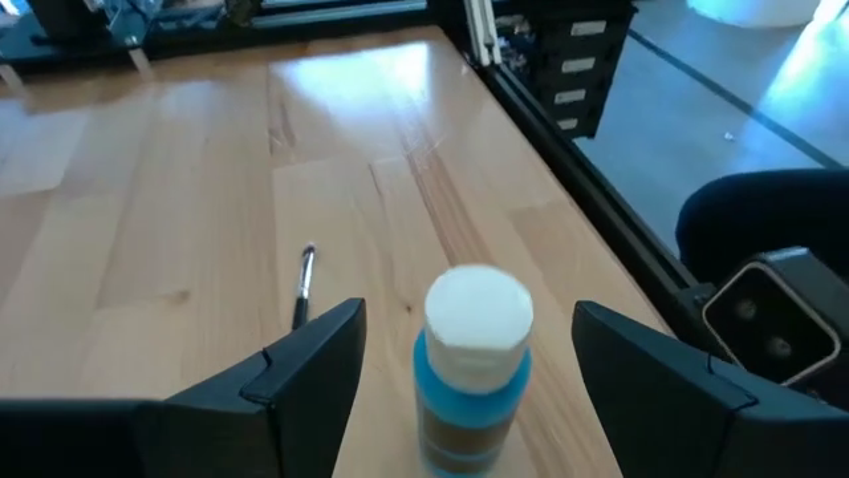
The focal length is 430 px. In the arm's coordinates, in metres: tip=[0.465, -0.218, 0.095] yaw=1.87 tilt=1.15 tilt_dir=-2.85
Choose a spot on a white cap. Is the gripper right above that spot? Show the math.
White cap: pixel (479, 308)
Going straight down, the gripper lands at: (468, 318)
Offset right in the image: about 0.002 m
Offset up in the image: about -0.002 m
Image right, in the arm's axes = (cos(yaw), sin(yaw)) = (cos(1.87), sin(1.87)) = (-0.295, 0.956)
Image up, in the arm's axes = (-sin(yaw), cos(yaw)) = (-0.956, -0.295)
Move = offset right * image right + offset up * image up = 0.002 * (-0.295, 0.956) + (-0.002) * (-0.956, -0.295) = (0.001, 0.003) m
New position = tip + move = (0.465, -0.218) + (0.001, 0.003) = (0.466, -0.215) m
Distance to move = sqrt(0.001^2 + 0.003^2) = 0.003 m
Lined up (within 0.02 m)? 0.003 < 0.02, so yes
